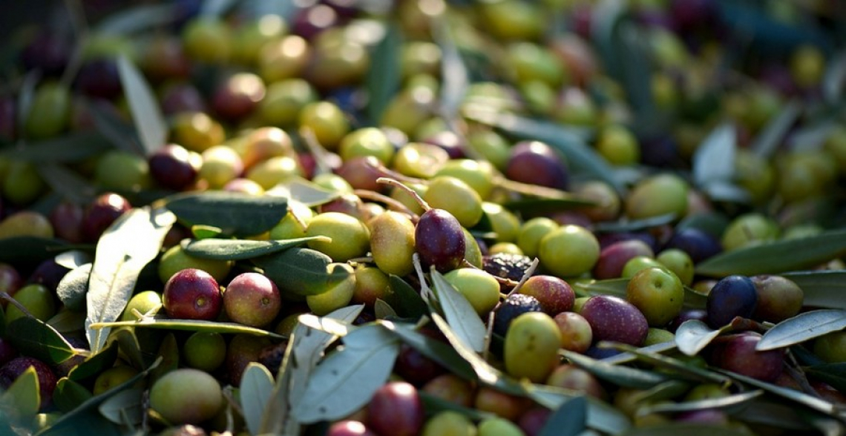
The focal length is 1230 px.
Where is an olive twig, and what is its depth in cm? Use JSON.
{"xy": [387, 202], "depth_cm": 40.5}
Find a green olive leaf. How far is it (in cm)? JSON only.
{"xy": [188, 325], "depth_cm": 35.8}
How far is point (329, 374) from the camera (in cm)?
34.8
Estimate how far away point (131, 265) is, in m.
0.389
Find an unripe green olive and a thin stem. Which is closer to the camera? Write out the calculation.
Unripe green olive: at (532, 346), depth: about 34.4 cm
Thin stem: at (406, 189), depth: about 38.9 cm
Compare the depths: 34.4 < 38.9
Answer: unripe green olive
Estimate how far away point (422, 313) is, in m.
0.372
